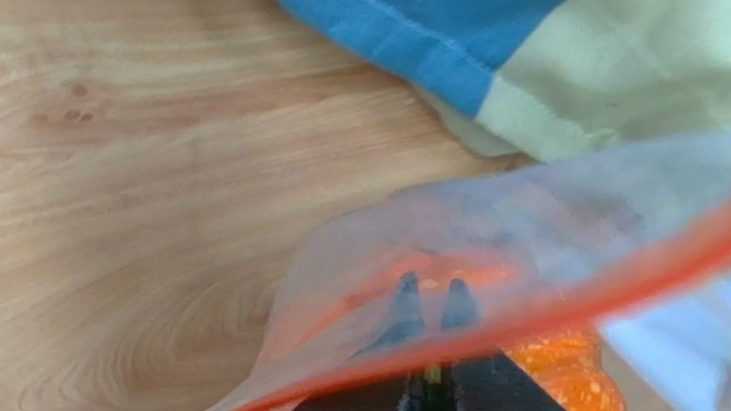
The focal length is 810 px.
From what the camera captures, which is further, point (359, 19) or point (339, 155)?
point (339, 155)

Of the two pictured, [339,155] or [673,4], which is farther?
[339,155]

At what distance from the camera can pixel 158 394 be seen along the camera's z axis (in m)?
0.31

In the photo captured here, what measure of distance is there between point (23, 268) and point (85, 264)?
21 mm

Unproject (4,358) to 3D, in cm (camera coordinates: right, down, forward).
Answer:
(-12.7, 5.4, 30.0)

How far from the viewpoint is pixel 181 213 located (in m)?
0.34

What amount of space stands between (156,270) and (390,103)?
0.13m

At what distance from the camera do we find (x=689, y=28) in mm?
306

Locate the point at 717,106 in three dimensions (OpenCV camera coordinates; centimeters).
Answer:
(14.5, -4.1, 31.9)

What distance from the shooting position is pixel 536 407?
89 millimetres

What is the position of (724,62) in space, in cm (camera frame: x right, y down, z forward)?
(14.2, -5.6, 30.7)

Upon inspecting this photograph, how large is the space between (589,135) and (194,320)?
7.41 inches

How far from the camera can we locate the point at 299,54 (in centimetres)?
37.1

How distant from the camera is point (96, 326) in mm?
313

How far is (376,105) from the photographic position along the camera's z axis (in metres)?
0.38

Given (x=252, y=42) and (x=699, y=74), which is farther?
(x=252, y=42)

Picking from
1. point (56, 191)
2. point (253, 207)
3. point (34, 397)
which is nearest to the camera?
point (34, 397)

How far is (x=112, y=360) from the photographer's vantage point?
312mm

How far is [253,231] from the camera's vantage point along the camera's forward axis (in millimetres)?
343

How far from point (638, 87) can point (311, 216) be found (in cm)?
14.8

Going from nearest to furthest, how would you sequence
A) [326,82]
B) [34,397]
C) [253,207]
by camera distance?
[34,397] < [253,207] < [326,82]

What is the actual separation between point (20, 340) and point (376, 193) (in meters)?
0.15

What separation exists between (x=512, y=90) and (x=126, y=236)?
16.8cm
